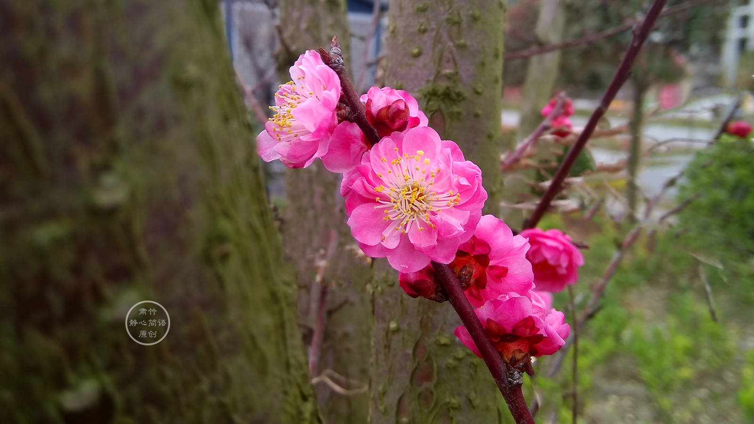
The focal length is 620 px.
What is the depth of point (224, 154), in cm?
9.1
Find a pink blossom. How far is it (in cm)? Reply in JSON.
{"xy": [414, 199], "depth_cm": 11.7}
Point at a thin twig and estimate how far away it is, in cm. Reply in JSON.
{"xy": [320, 303], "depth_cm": 26.2}
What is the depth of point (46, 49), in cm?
7.7
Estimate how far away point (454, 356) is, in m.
0.159
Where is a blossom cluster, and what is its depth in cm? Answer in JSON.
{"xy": [427, 207], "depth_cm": 11.5}
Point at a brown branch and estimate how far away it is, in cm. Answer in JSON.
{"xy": [443, 272], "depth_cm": 11.2}
